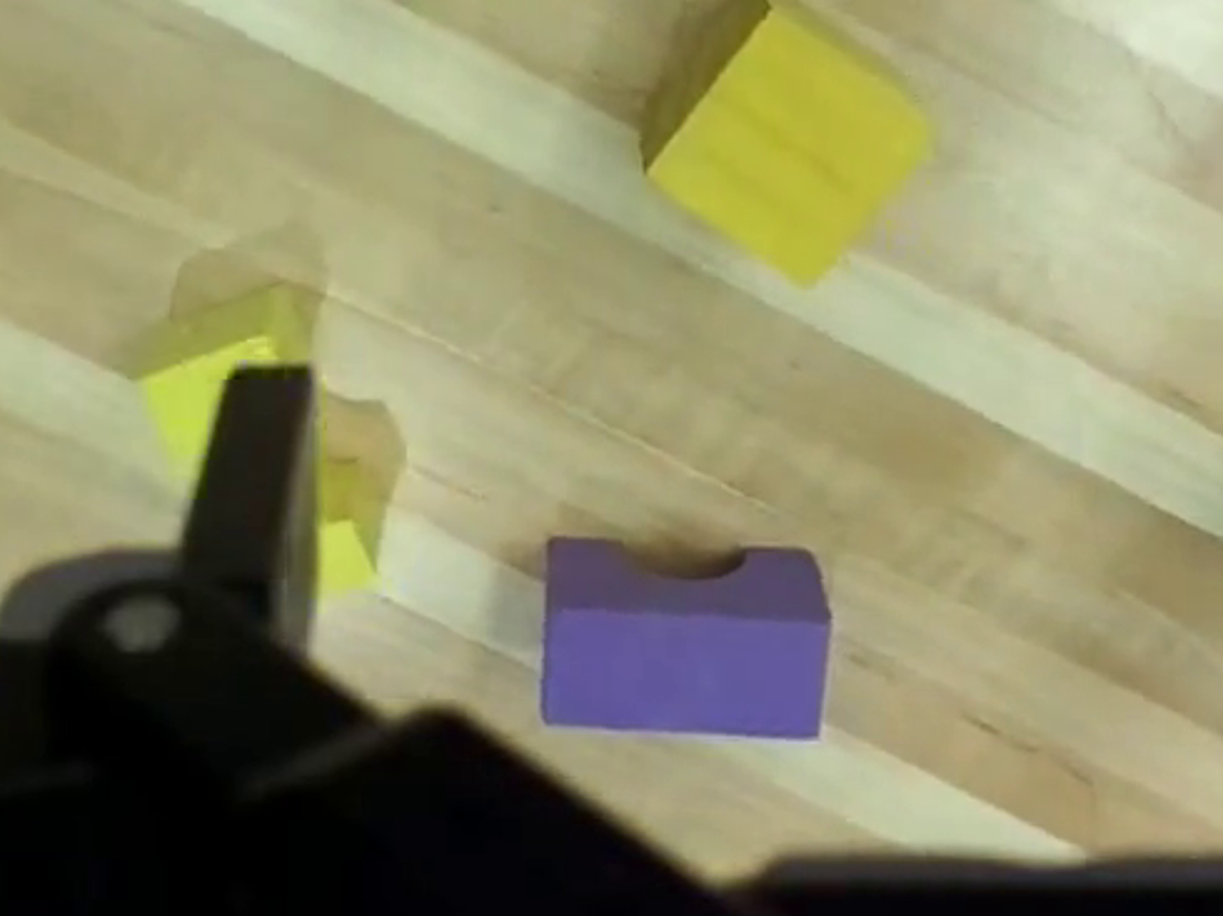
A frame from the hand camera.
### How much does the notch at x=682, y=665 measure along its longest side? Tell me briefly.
It's about 7.6 cm long.

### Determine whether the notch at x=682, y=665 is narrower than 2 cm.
No

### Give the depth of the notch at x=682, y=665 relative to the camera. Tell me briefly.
It's about 49.0 cm away.

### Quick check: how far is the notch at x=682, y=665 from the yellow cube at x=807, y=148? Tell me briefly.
Straight line: 15.0 cm.

